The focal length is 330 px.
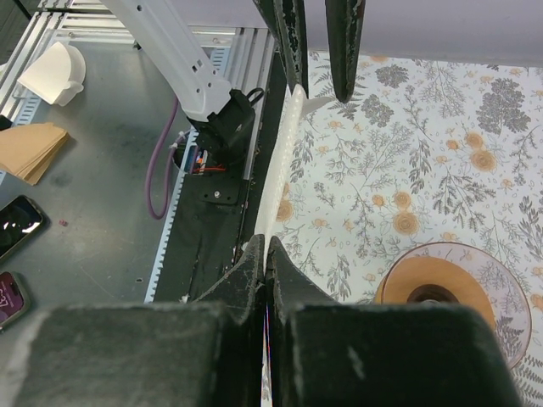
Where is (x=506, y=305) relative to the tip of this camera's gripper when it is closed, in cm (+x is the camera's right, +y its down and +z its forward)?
(25.0, 8.9, 19.7)

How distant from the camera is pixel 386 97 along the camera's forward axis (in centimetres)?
62.6

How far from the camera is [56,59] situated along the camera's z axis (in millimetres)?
680

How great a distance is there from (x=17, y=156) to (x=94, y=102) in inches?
6.90

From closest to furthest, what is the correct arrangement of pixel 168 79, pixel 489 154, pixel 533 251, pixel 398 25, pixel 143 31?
pixel 143 31
pixel 168 79
pixel 533 251
pixel 489 154
pixel 398 25

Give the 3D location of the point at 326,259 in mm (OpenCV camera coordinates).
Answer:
(88, 85, 521)

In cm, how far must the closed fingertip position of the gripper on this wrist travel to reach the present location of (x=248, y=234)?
40.5

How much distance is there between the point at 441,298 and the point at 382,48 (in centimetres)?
54.6

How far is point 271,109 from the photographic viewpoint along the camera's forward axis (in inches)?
25.19

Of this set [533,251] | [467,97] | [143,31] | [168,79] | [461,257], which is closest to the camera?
[461,257]

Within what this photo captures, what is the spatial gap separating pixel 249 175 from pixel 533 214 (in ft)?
1.517

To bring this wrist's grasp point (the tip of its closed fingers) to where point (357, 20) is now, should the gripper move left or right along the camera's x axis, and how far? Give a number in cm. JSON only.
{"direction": "right", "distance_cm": 3.0}

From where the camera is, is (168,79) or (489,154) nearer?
(168,79)

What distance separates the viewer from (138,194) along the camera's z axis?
586 mm

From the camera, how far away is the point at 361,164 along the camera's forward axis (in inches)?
22.77

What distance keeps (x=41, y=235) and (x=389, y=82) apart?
27.26 inches

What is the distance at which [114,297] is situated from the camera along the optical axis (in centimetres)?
52.1

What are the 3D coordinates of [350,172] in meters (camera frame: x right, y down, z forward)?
(0.139, -0.056, 0.574)

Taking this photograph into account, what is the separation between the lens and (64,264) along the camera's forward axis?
1.799ft

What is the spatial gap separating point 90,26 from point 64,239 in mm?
514

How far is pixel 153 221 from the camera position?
1.853ft

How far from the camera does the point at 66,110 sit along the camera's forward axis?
673 mm

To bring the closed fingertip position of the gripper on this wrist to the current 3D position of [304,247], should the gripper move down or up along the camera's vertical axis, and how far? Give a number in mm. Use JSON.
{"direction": "down", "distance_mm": 50}

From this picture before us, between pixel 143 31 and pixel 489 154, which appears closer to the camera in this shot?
pixel 143 31

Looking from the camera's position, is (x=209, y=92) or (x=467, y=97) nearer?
(x=209, y=92)

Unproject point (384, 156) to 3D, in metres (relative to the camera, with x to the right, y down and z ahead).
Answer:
(0.201, -0.085, 0.580)

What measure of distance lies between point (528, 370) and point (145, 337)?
0.586m
